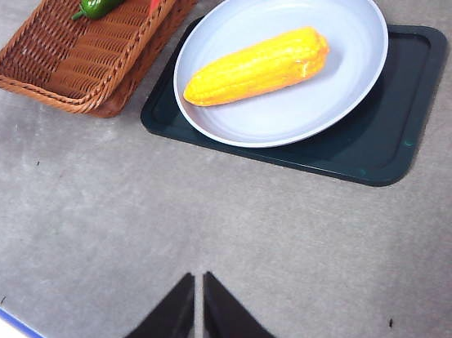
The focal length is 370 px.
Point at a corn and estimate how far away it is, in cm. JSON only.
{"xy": [257, 66], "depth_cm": 32.5}
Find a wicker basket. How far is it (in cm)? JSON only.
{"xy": [52, 61], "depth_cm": 51.2}
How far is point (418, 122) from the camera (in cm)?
29.7
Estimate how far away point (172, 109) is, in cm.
40.3
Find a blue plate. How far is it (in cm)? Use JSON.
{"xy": [354, 49], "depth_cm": 33.5}
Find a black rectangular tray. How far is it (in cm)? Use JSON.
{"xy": [386, 122], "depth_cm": 30.9}
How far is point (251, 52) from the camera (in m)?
0.33
